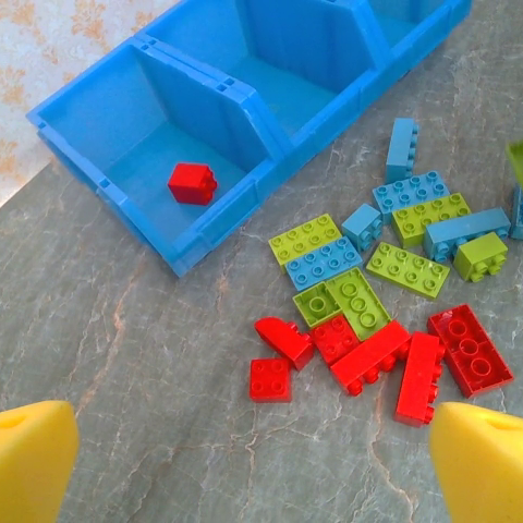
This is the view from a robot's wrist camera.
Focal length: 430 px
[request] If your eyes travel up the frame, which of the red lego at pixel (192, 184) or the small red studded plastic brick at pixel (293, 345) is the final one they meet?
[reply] the red lego
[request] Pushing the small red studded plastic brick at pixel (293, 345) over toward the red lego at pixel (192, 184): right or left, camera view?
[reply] left
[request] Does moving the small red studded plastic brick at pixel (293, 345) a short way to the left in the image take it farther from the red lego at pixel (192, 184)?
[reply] no
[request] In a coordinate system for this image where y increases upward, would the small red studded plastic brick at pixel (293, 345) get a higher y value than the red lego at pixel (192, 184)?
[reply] no
